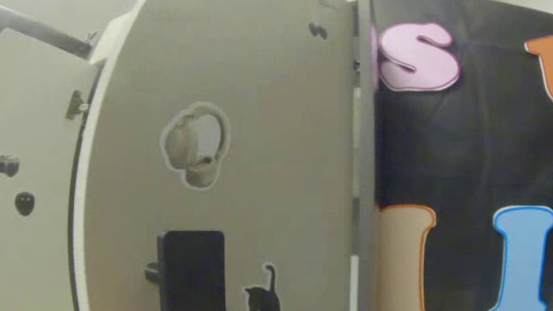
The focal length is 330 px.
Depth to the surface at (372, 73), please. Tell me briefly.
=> The depth is 0.342 m.
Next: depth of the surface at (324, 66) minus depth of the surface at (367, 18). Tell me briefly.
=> -0.070 m.
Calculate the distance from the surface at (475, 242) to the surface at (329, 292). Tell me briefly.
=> Roughly 0.467 m in a straight line.
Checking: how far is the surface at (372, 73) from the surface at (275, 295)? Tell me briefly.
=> It comes to 0.280 m.
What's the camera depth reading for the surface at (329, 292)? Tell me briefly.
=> Close to 0.253 m.
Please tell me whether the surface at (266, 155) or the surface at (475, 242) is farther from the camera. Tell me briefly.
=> The surface at (475, 242).
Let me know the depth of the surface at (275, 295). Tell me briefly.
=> 0.196 m from the camera.
